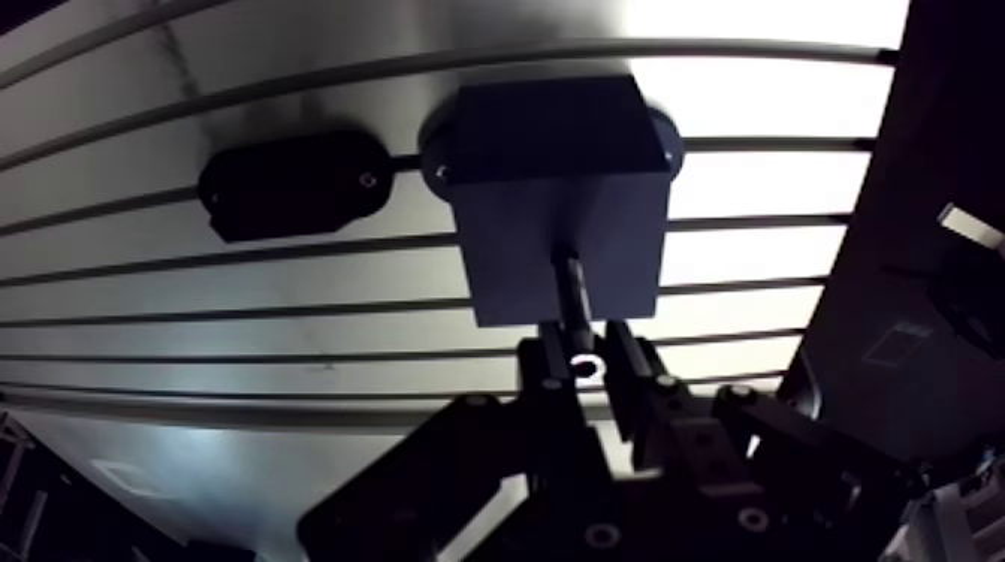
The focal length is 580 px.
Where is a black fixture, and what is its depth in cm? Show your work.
Location: (292, 181)
Opposite edges: (289, 137), (304, 234)
Span in pixels = √((304 - 289)² + (234 - 137)²) = 98 px
Actual span ≈ 4.7 cm
Depth = focal length · actual span / span in pixels = 580 · 4.7 / 98 = 27.8 cm
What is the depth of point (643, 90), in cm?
22.9
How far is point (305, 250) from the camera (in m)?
0.313
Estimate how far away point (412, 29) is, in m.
0.214
